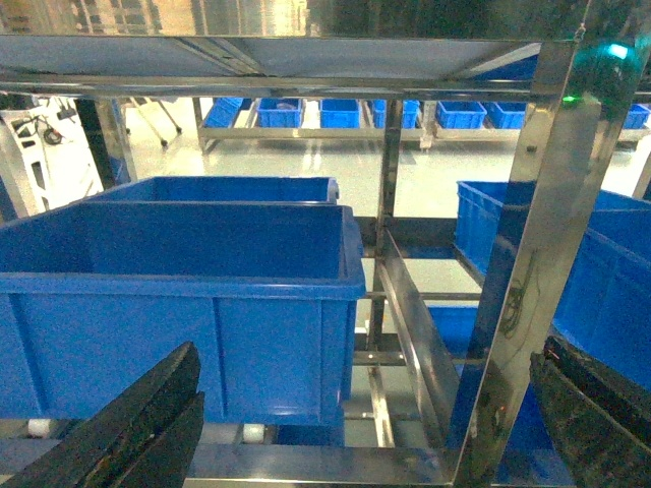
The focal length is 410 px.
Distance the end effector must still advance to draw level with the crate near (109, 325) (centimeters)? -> 23.0
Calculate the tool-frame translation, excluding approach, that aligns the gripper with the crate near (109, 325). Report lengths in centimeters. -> left 22.4; down 18.9
